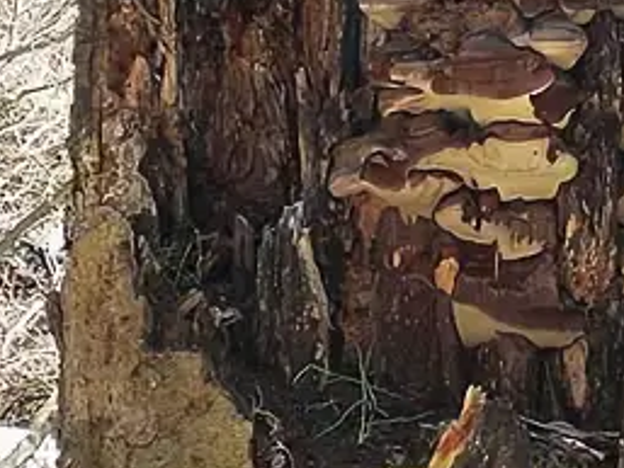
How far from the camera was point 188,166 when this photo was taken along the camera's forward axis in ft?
5.21

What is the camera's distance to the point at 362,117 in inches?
61.4

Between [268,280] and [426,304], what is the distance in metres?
0.17

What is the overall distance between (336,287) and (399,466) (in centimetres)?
24

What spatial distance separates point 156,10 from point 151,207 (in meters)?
0.21

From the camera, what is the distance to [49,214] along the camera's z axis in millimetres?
5118

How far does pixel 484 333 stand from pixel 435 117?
23 cm

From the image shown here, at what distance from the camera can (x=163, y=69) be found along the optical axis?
61.9 inches

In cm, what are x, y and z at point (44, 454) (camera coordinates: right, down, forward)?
(-114, 95, 636)

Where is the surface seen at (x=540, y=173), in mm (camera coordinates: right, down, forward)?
(230, -62, 1454)

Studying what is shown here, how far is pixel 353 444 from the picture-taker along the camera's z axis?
56.9 inches

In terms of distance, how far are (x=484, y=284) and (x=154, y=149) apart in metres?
0.38

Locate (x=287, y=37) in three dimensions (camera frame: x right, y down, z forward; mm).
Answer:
(-26, -218, 1622)

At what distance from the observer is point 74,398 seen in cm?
153

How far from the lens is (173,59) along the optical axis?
1.57 meters

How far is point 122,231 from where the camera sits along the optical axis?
4.95 feet

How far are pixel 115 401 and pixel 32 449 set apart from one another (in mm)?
3990

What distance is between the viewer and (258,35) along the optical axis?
1627mm
